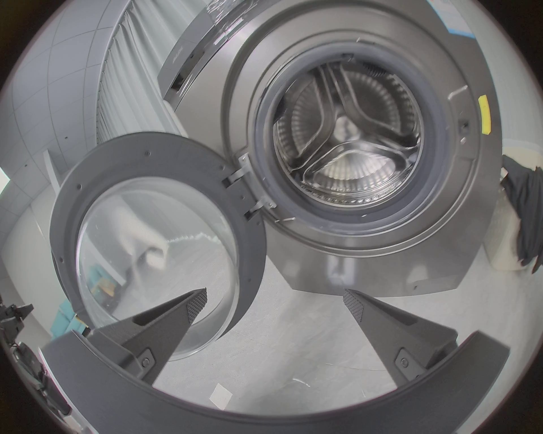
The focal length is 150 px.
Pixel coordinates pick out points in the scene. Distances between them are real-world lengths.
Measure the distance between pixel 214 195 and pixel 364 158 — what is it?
46.6 centimetres

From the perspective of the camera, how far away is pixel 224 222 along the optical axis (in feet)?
0.83

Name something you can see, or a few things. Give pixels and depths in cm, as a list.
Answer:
- drum [348, 128]: 38.7 cm
- door [153, 163]: 18.4 cm

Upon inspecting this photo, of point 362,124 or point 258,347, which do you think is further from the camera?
point 258,347

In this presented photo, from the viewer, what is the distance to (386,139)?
34.6 cm

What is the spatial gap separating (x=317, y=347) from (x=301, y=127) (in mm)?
726

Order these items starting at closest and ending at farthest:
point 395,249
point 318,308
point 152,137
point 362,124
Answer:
point 152,137 → point 395,249 → point 362,124 → point 318,308

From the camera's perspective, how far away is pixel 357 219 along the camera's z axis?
285 millimetres

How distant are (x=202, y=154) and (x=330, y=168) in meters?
0.42

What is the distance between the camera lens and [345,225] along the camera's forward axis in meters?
0.28

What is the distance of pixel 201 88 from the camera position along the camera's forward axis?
0.21 meters

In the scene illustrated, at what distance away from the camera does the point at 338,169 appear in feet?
1.54

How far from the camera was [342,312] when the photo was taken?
410 millimetres

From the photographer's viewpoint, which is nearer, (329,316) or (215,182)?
(215,182)

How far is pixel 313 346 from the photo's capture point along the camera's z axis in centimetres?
36.2

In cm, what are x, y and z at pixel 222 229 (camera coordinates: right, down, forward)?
(-8.8, 2.1, 25.3)

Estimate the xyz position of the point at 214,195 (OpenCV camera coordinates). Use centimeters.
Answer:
(-10.1, -3.8, 24.7)

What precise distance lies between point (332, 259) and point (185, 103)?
1.650 ft
